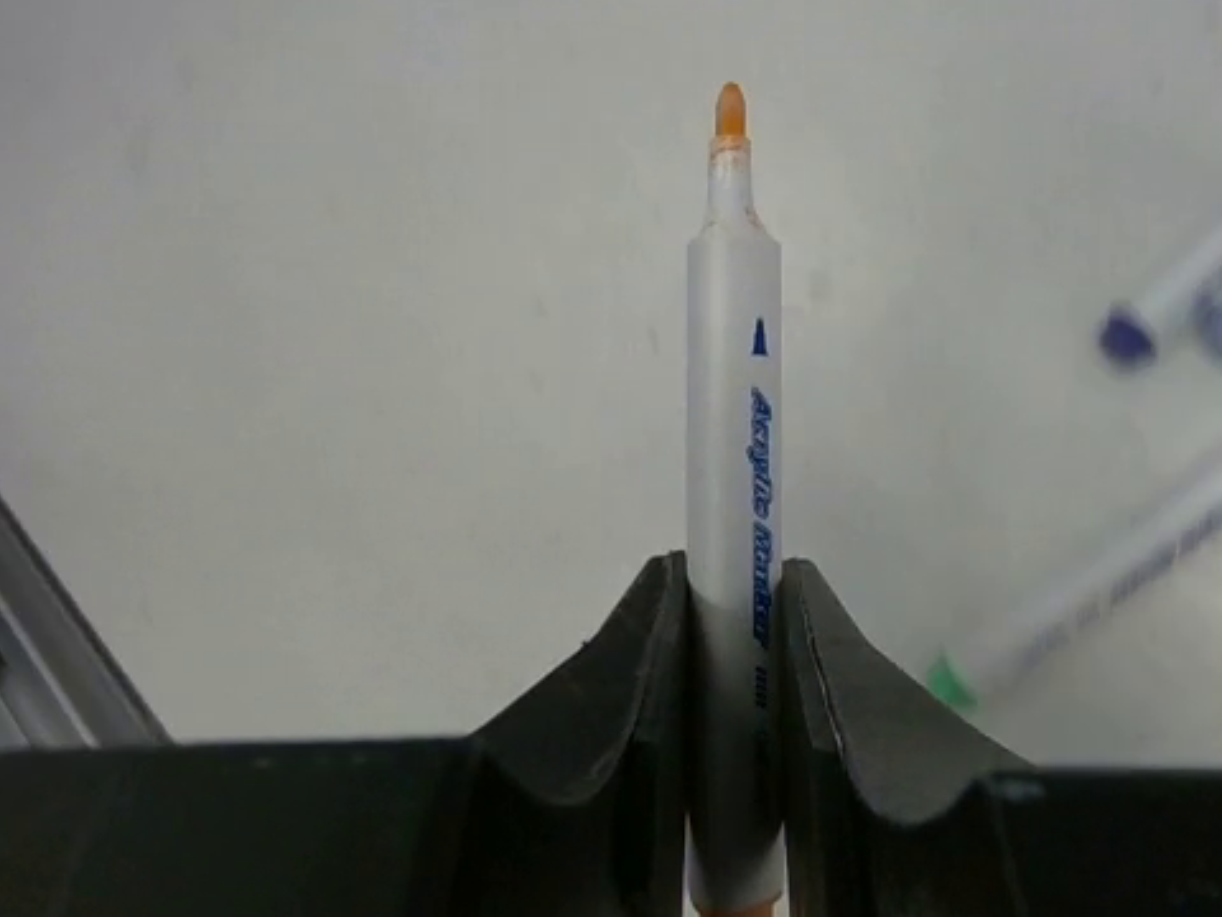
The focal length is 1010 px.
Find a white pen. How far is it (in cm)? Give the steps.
Location: (731, 495)
Edges: (688, 518), (777, 518)
Apparent span = 777 − 688 = 89 px
True span ≈ 1.1 cm
Depth = focal length × true span ÷ apparent span = 1010 × 1.1 ÷ 89 = 12.5 cm
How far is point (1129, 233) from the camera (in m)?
0.206
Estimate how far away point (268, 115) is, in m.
0.301
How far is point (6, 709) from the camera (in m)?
0.290
